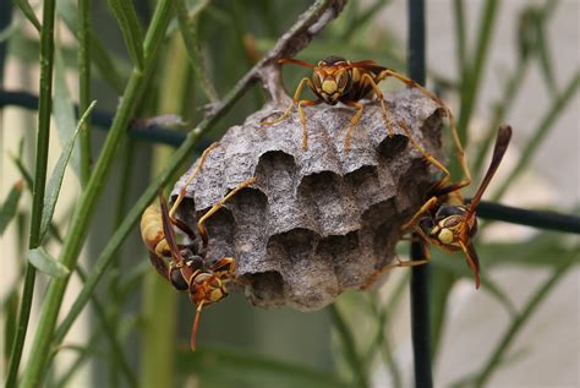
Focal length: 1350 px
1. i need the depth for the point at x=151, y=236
175 millimeters.
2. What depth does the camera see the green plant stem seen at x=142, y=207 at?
178 millimeters.
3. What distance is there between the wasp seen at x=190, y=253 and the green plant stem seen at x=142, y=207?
10 millimeters.
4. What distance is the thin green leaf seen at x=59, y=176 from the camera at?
162 millimeters.
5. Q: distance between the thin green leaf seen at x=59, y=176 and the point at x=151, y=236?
18 millimeters.
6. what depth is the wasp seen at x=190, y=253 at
174 millimeters.
